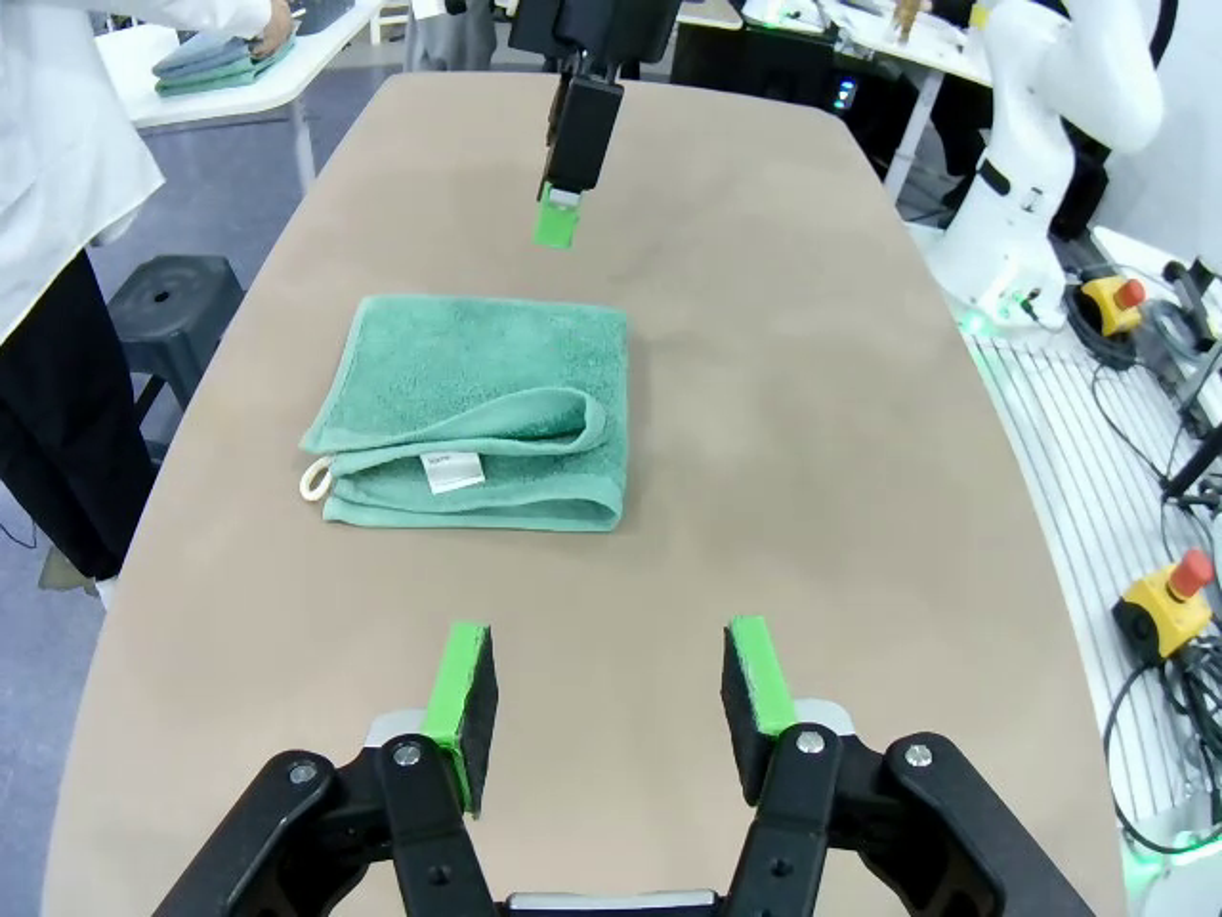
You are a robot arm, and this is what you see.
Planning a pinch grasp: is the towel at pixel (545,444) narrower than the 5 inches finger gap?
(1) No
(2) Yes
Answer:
1
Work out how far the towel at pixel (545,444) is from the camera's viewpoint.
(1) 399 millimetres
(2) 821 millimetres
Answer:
1
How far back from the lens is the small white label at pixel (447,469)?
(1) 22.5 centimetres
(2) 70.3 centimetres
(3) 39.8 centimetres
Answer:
3
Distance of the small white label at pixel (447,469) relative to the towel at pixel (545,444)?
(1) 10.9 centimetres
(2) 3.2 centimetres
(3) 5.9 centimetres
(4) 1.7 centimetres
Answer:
3
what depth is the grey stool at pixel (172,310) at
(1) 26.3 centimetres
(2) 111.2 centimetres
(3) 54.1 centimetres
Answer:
2
